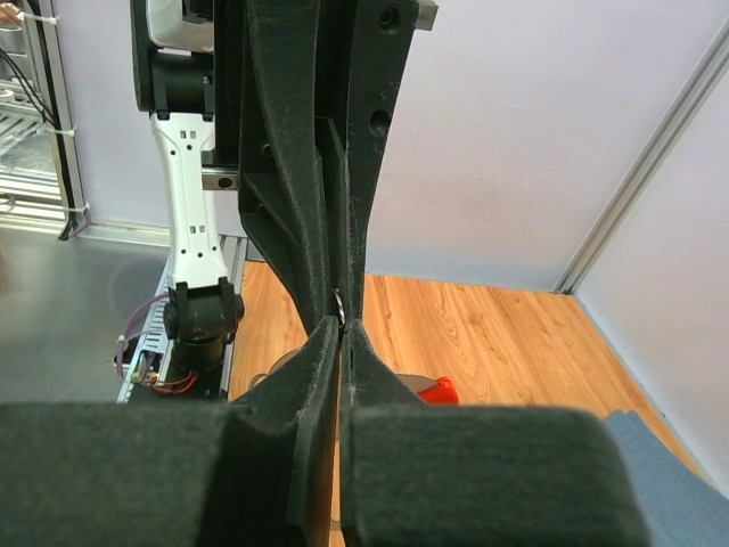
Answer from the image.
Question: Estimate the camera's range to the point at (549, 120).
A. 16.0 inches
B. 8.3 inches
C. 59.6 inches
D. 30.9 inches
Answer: D

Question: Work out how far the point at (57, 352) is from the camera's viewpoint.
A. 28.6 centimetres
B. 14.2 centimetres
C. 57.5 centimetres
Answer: C

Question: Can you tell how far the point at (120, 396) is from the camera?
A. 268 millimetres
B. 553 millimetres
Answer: B

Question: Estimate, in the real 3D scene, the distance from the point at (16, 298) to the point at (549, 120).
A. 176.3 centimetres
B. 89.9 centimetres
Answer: B

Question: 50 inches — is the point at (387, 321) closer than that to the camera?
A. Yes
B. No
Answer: A

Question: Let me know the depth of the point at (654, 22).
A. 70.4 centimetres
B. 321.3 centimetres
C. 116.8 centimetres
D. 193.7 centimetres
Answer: A

